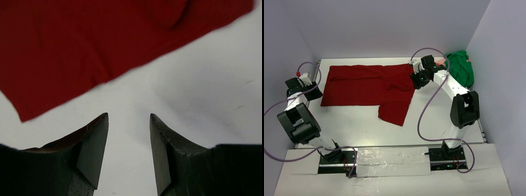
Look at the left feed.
the cloth located at <90, 40> range from camera = 8 in.
direct distance the spot at pixel <208, 40>–the cloth located at <90, 40> = 6 in.
spatial distance the spot at pixel <231, 36> to the spot at pixel <191, 95> = 3 in.
the spot at pixel <231, 36> camera range = 7 in.
estimated depth of the spot at pixel <208, 40> = 7 in.
